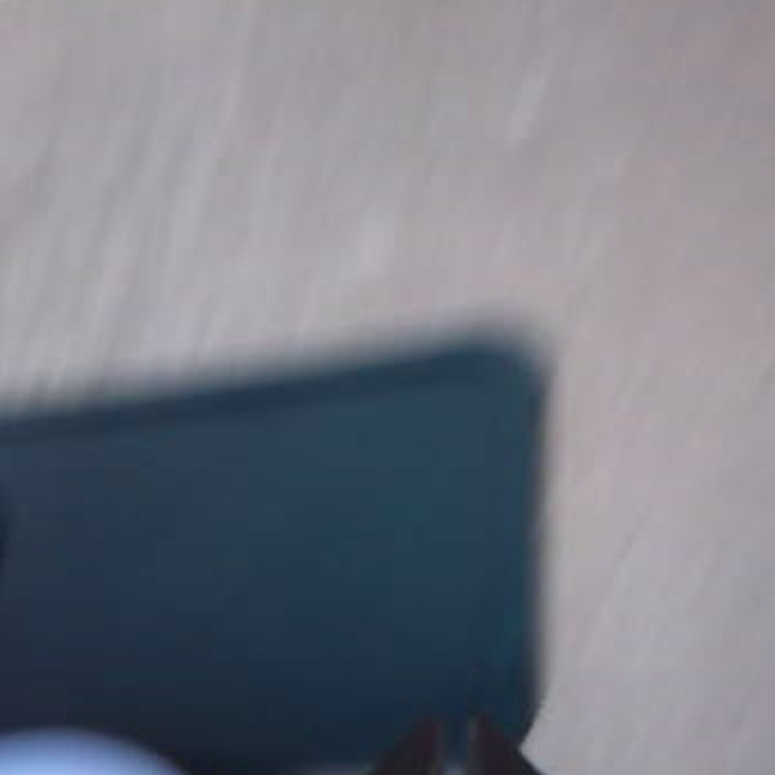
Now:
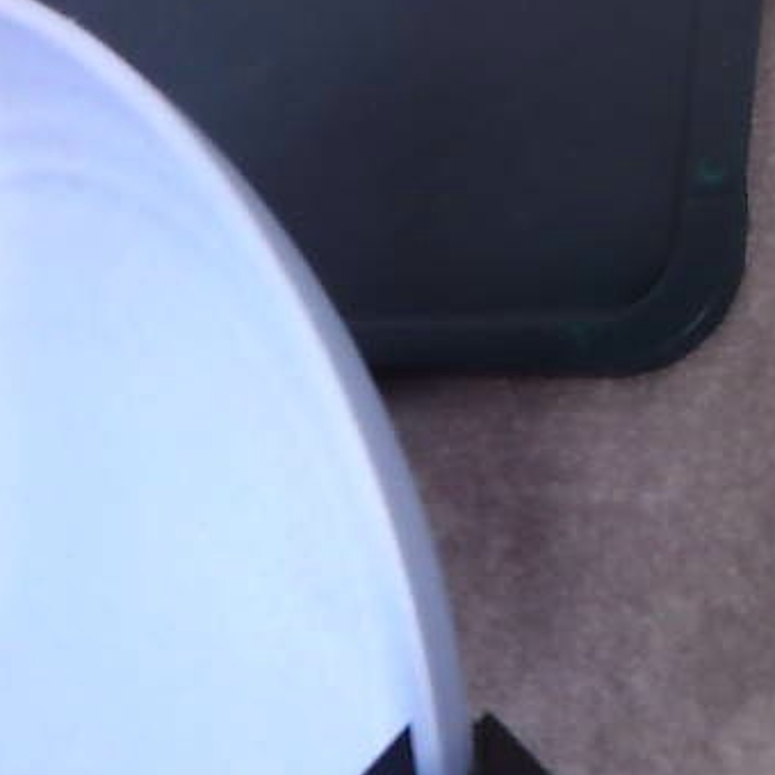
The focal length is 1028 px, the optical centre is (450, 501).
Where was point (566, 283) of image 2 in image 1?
[411, 707]
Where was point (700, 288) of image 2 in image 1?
[506, 711]
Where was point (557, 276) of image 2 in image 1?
[404, 702]
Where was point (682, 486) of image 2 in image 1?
out of view
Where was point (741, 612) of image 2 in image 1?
out of view
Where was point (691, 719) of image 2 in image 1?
out of view
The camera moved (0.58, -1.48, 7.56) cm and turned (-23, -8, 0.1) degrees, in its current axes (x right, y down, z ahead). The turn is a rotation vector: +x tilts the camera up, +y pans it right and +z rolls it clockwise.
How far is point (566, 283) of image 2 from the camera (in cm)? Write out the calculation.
In image 1: (411, 707)
Lens distortion: small
Corrected for the turn = (411, 707) rotated by (23, 8, -0.1) degrees = (557, 288)
Parallax in x = 557 - 566 = -9 px, too small to triangulate
Depth ≈ 22.0 cm
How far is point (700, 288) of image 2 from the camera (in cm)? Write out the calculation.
In image 1: (506, 711)
Lens distortion: small
Corrected for the turn = (506, 711) rotated by (23, 8, -0.1) degrees = (654, 292)
Parallax in x = 654 - 700 = -46 px
Pixels from centre = 654 - 450 = 204 px
Depth = (focal length · move right - pixels from centre · move ahead) / parallax = (1028 · 0.58 - 204 · 7.56) / (-46) = (596.24 - 1542.24) / (-46) = -946 / (-46) = 20.6 cm
